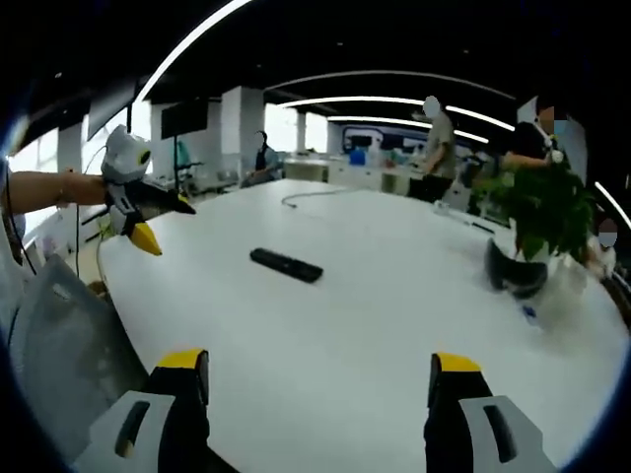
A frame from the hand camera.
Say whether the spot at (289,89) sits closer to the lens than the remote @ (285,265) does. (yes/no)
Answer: No
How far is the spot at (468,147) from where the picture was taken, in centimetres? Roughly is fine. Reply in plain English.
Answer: From where the picture was taken, the spot at (468,147) is about 326 cm away.
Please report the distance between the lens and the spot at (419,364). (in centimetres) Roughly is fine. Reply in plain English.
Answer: Measured from the camera, the spot at (419,364) is 20 cm away.
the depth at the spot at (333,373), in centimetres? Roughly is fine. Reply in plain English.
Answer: From where the picture was taken, the spot at (333,373) is about 20 cm away.
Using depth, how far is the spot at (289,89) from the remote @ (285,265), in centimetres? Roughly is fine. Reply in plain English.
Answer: Between the spot at (289,89) and the remote @ (285,265), the distance is 487 cm.
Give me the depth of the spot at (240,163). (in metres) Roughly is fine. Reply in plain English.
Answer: The spot at (240,163) sits 3.36 m from the camera.
